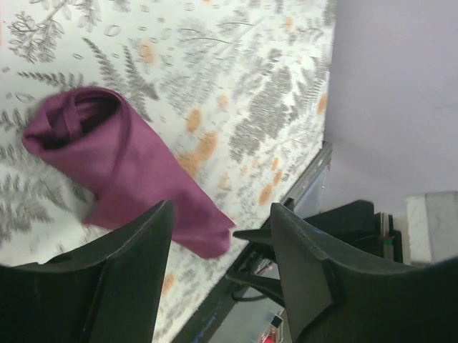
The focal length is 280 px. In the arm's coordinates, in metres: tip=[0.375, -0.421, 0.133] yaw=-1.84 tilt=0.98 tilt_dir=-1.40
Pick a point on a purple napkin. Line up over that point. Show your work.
Purple napkin: pixel (86, 131)
Spot straight below the gripper: (129, 166)
Gap right in the image ≈ -0.013 m
Gap up in the image ≈ 0.023 m
Image right, in the arm's axes = (cos(yaw), sin(yaw)) = (cos(-1.84), sin(-1.84)) = (-0.266, -0.964)
Image up, in the arm's axes = (-sin(yaw), cos(yaw)) = (0.964, -0.266)
Move = gap right · image right + gap up · image up = -0.013 · (-0.266, -0.964) + 0.023 · (0.964, -0.266) = (0.026, 0.006) m
Target = tip + move = (0.375, -0.421) + (0.026, 0.006) = (0.401, -0.415) m
Distance to move = √(0.026² + 0.006²) = 0.027 m
Lined up before the move (within 0.02 m)? 0.027 ≥ 0.02, so no
